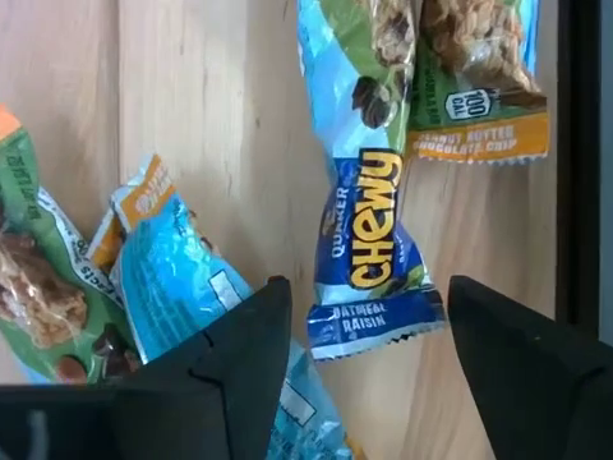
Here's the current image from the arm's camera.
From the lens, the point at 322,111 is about 10.6 cm away.
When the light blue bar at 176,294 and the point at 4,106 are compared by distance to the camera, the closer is the light blue bar at 176,294.
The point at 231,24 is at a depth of 12.7 cm.
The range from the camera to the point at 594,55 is 11.1 cm.
